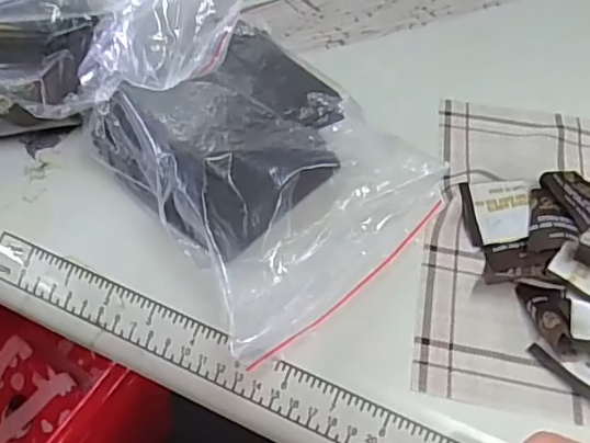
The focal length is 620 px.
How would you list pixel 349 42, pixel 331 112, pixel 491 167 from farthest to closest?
1. pixel 349 42
2. pixel 491 167
3. pixel 331 112

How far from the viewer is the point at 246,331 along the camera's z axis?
27.3cm

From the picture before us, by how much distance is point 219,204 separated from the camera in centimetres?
28.6

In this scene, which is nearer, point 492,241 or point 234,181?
point 234,181

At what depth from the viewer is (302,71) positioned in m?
0.344

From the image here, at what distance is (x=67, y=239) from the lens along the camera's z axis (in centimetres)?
32.4

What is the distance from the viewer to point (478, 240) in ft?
1.104

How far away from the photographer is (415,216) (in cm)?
34.1

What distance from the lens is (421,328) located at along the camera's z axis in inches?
12.09

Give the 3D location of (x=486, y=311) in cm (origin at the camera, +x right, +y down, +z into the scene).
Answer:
(9.7, 4.6, 31.3)

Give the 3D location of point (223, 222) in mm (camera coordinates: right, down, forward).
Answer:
(-33, 0, 284)

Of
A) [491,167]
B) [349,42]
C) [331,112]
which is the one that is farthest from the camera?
[349,42]

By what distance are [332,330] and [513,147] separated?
0.170 m

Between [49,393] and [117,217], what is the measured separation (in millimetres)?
575

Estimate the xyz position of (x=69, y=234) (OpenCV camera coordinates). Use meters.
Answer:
(-0.119, 0.007, 0.325)

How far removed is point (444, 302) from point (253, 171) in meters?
0.119

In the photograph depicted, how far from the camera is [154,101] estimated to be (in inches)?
12.52

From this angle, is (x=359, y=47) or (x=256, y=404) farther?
(x=359, y=47)

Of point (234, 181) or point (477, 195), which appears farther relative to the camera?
point (477, 195)

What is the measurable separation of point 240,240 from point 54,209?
0.386ft

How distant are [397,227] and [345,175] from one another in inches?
1.75

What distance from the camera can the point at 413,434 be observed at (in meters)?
0.282

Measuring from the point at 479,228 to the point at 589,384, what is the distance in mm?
95
